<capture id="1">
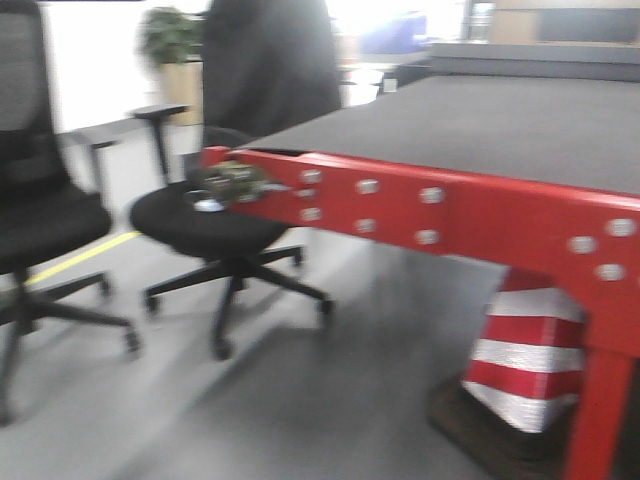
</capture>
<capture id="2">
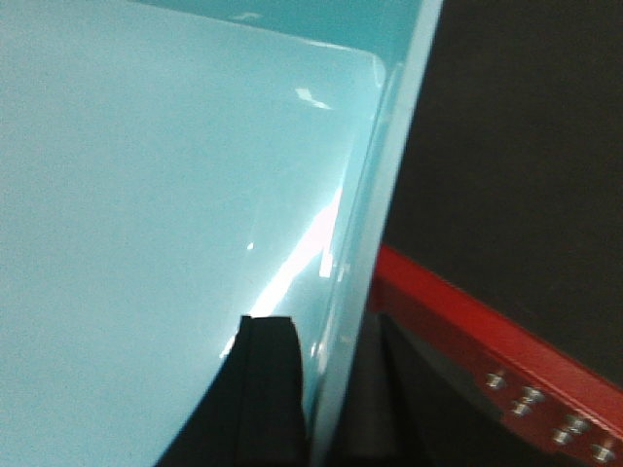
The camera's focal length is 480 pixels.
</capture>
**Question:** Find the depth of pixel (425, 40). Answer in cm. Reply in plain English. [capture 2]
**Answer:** Roughly 12.3 centimetres.

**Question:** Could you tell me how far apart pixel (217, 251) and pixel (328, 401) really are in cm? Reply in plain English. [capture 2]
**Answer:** About 11.2 centimetres apart.

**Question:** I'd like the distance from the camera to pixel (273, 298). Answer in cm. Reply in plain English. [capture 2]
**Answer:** Somewhere near 17.4 centimetres.

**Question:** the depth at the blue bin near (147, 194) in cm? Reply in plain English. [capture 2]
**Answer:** Roughly 19.5 centimetres from the viewpoint.

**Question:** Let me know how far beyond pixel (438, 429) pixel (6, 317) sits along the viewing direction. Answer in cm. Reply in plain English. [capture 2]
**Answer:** Pixel (6, 317) sits 11.3 centimetres further back.

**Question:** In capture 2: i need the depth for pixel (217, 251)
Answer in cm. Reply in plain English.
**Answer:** About 18.5 centimetres from the camera.

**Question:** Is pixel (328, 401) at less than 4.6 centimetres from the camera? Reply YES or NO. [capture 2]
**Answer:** NO

